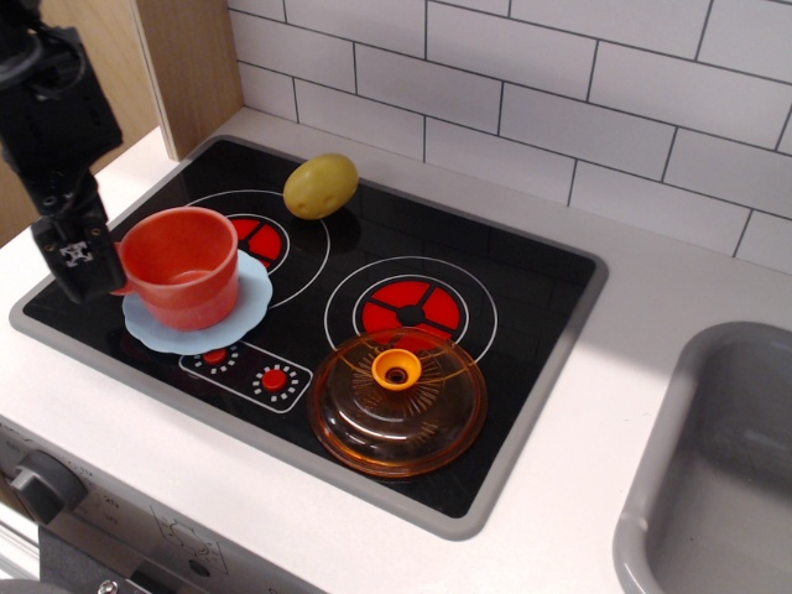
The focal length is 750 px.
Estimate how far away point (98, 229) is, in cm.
32.7
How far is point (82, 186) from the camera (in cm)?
38.6
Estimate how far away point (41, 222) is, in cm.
32.2
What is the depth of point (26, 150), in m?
0.319
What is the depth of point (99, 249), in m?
0.334
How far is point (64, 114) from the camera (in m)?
0.316
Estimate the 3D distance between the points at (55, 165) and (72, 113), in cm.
2.4
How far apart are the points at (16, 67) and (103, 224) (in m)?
0.071
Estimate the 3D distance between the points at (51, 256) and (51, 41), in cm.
9.0
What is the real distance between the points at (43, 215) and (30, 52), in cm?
6.5
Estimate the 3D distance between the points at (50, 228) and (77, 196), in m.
0.077
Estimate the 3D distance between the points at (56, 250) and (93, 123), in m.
0.057
